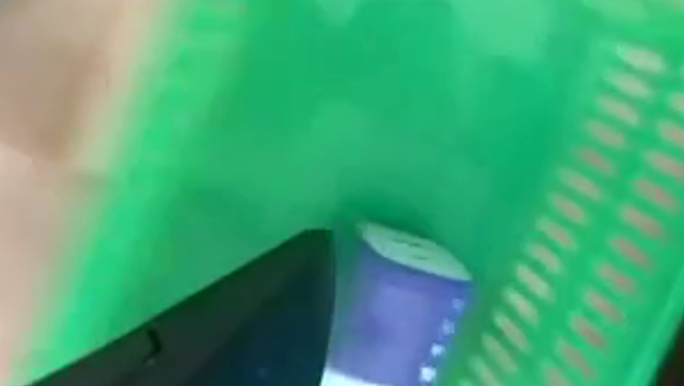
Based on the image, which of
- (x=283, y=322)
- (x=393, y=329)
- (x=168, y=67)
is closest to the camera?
(x=283, y=322)

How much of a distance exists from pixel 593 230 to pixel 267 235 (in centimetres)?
8.0

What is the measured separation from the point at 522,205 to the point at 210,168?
7.9 centimetres

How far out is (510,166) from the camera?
0.191 m

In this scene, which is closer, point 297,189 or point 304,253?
point 304,253

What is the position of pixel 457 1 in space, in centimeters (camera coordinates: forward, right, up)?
(17.7, 2.8, 4.7)

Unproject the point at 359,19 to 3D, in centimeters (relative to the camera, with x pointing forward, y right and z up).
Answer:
(17.6, 0.4, 4.1)

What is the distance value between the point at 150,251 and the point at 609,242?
0.352ft

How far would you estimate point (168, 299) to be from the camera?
19.1 cm

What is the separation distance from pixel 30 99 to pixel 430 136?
0.091 metres

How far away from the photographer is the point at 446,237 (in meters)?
0.196

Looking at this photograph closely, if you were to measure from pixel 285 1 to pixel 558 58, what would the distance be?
70 millimetres

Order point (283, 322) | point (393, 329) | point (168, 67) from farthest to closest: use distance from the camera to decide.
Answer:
point (393, 329) → point (168, 67) → point (283, 322)

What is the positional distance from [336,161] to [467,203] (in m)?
0.036

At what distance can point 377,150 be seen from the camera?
0.187 meters

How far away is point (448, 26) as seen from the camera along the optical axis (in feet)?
0.587

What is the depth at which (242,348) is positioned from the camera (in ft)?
0.257

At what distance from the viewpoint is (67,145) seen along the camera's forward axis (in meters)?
0.180

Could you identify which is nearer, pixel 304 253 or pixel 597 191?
pixel 304 253

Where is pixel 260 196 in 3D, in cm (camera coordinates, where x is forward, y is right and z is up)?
(18.7, -1.9, 0.0)

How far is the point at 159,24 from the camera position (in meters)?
0.174

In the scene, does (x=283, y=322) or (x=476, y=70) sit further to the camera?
(x=476, y=70)

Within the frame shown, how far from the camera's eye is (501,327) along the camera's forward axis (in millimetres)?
196
